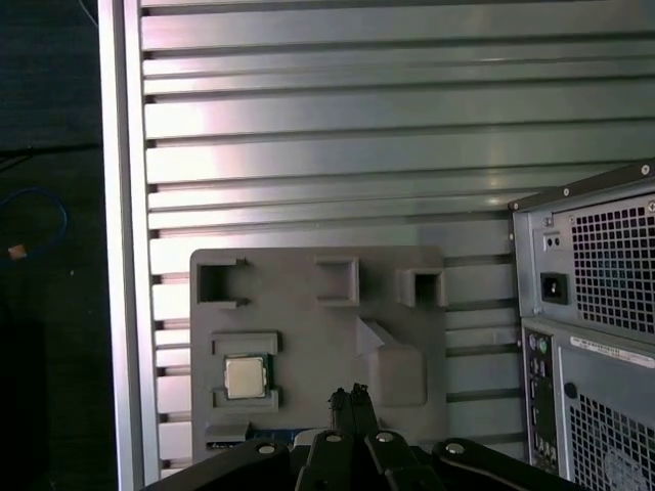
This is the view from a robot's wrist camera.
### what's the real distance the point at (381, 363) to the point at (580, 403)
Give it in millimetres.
165 mm

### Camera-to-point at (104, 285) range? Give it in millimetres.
1194 mm

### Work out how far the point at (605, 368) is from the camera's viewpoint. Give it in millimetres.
248 mm

